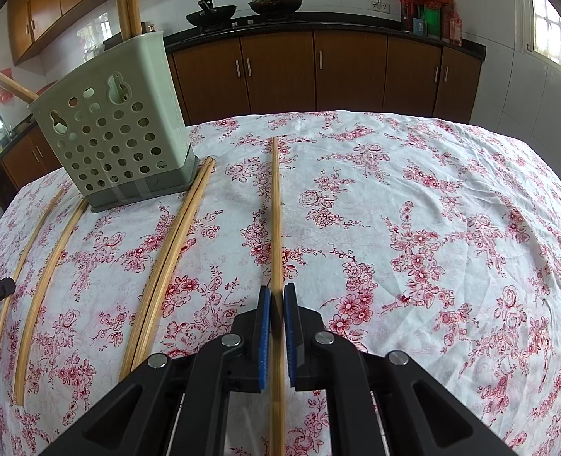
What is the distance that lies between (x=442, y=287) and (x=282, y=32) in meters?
1.328

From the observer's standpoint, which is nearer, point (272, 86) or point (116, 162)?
point (116, 162)

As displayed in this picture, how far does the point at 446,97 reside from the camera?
1117 mm

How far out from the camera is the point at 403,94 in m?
1.164

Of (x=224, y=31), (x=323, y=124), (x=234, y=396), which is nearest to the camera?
(x=234, y=396)

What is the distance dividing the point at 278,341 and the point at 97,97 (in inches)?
8.35

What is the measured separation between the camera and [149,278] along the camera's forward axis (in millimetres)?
144

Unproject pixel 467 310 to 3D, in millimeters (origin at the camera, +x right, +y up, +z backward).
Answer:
(118, -51, -110)

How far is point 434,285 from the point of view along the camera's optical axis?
0.414 feet

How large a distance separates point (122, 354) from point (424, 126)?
421 millimetres

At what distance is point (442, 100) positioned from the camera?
3.735 feet

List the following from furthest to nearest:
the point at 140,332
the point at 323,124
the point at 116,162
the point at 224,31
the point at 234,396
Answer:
1. the point at 224,31
2. the point at 323,124
3. the point at 116,162
4. the point at 140,332
5. the point at 234,396

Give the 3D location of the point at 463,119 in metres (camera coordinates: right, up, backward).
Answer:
(1.331, 0.798, -1.216)

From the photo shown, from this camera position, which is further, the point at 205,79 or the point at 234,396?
the point at 205,79

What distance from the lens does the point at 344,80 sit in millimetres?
1137

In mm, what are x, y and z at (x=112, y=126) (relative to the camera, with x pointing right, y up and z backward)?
(-136, 83, -146)

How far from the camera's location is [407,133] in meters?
0.265

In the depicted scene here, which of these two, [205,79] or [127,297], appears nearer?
[127,297]

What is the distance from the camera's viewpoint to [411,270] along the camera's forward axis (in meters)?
0.136

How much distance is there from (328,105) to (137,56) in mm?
1356

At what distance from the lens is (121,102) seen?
5.26 inches

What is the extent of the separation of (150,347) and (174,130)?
16.4cm

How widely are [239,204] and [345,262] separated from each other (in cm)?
9.5
